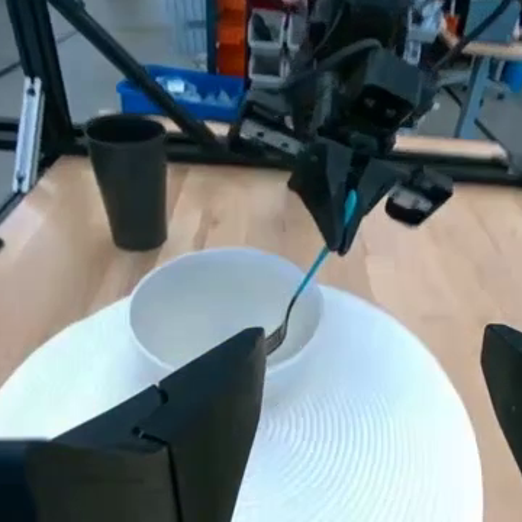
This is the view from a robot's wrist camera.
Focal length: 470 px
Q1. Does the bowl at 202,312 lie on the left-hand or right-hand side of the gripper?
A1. left

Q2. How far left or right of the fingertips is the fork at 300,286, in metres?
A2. left by 0.032m

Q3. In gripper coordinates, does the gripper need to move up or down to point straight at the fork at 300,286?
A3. down

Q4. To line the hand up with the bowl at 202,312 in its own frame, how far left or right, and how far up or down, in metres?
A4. left by 0.124m and down by 0.137m

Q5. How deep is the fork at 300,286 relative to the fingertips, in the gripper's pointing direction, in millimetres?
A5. 276mm

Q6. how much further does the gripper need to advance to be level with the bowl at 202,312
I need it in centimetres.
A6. 29.0cm

